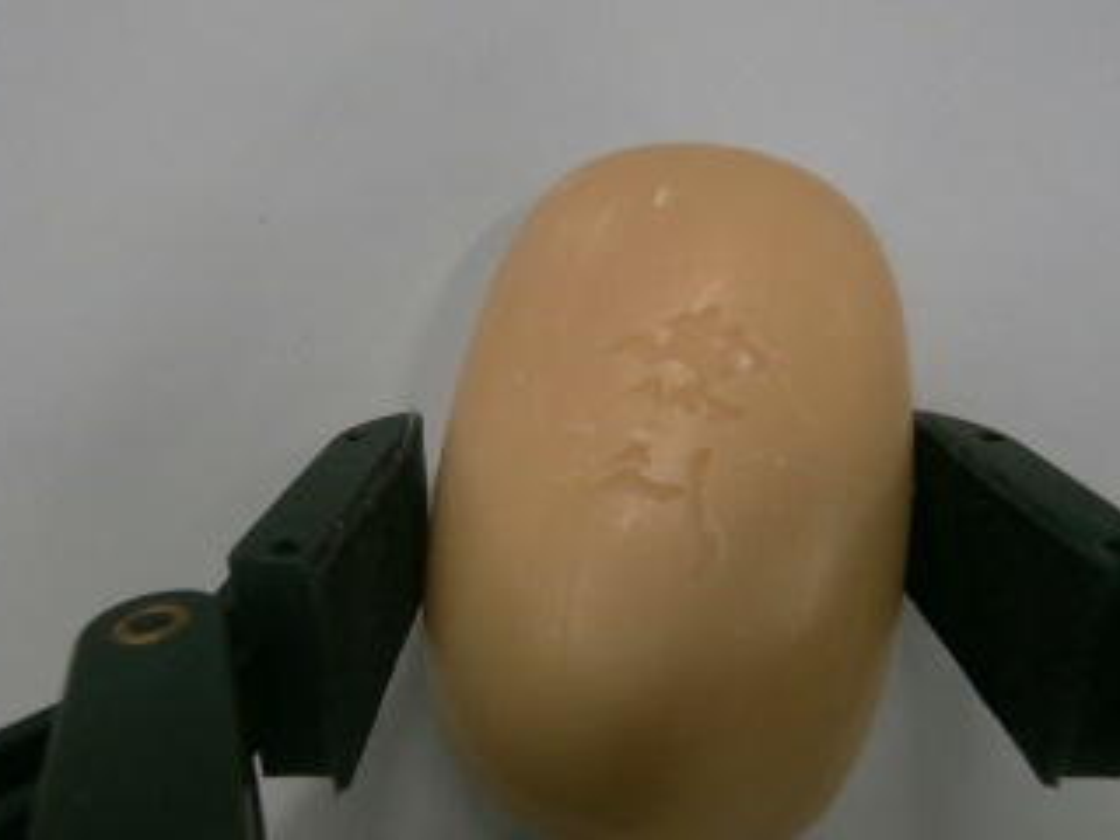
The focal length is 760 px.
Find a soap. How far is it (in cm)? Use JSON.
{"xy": [670, 509], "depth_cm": 7.5}
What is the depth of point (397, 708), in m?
0.103
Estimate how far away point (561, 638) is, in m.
0.073
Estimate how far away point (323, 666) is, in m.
0.066
